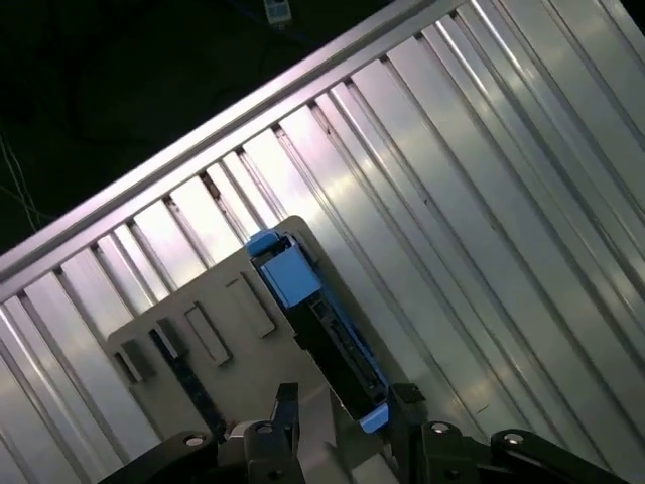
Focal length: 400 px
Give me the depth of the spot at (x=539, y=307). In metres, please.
approximately 0.364 metres
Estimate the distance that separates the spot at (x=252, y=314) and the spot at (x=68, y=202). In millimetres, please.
approximately 1123 millimetres
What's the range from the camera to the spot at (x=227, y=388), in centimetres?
approximately 35.1 centimetres
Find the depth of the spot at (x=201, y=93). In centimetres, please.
approximately 120.6 centimetres
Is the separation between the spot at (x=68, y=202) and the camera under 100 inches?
yes
